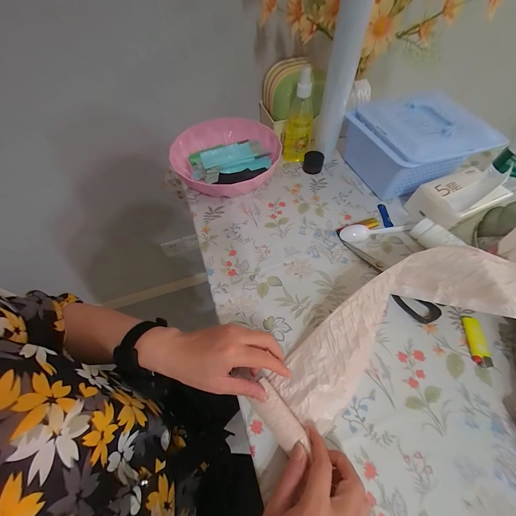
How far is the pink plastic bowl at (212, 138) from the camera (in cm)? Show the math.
Edge pixels: (168, 156), (280, 156)
Physical size ≈ 25.0 cm
Apparent size = 280 - 168 = 112 px
Focal length ≈ 230 px
Distance from the camera = focal length * physical size / apparent size = 230 * 25.0 / 112 = 51.3 cm
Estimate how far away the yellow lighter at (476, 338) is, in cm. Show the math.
Edge pixels: (468, 316), (484, 367)
Physical size ≈ 7.7 cm
Apparent size = sqrt((484 - 468)^2 + (367 - 316)^2) = 53 px
Distance from the camera = focal length * physical size / apparent size = 230 * 7.7 / 53 = 33.4 cm
